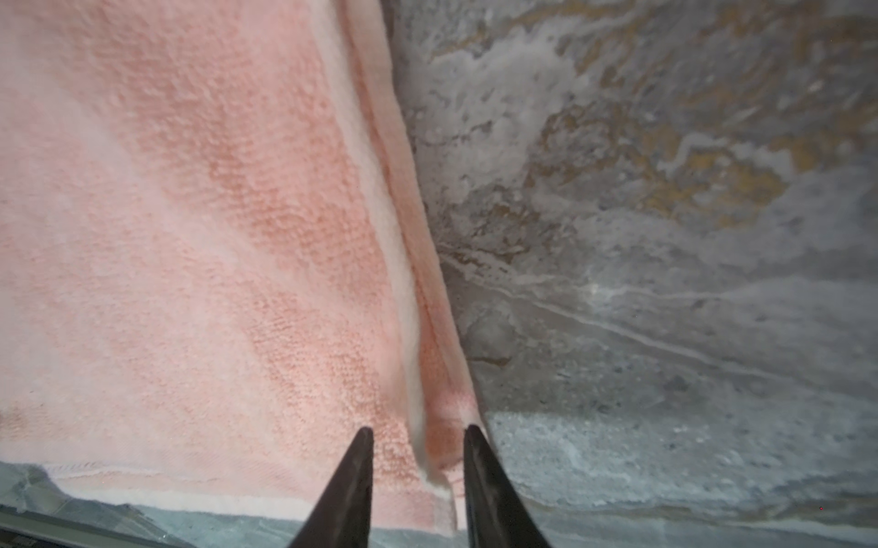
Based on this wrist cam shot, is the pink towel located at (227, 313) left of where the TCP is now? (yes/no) yes
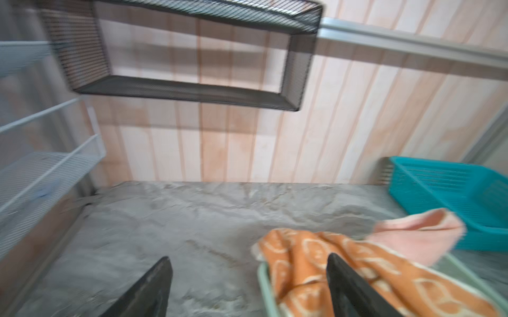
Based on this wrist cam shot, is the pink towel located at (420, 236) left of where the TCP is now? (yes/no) no
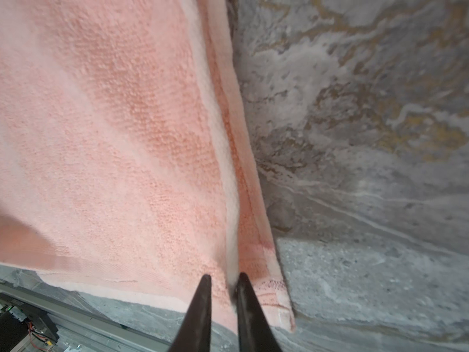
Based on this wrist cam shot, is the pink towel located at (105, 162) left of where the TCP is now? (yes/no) yes
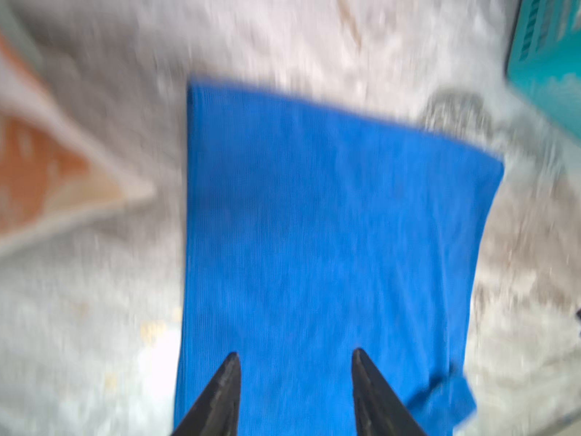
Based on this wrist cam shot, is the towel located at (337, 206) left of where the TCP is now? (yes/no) no
